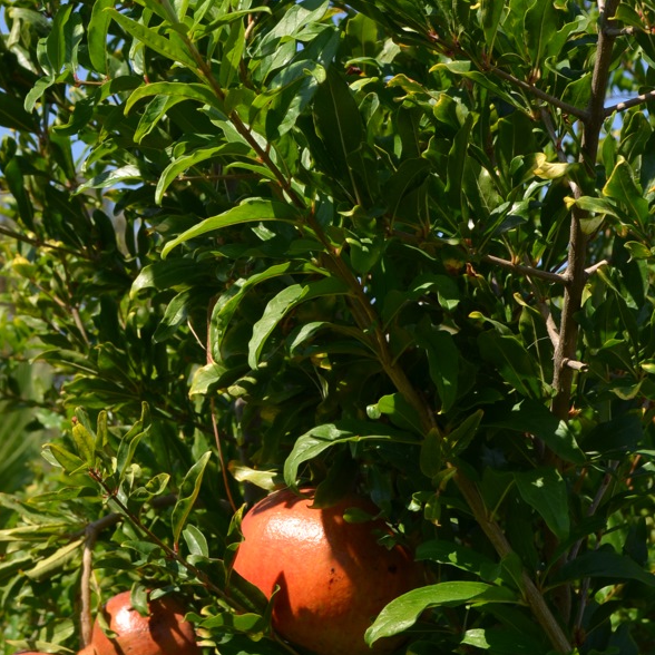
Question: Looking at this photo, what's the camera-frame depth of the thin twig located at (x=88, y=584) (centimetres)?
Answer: Roughly 112.5 centimetres.

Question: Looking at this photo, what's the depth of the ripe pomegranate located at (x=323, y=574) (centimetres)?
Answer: Roughly 97.0 centimetres.

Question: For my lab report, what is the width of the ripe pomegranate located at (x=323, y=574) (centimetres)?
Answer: Roughly 10.4 centimetres.

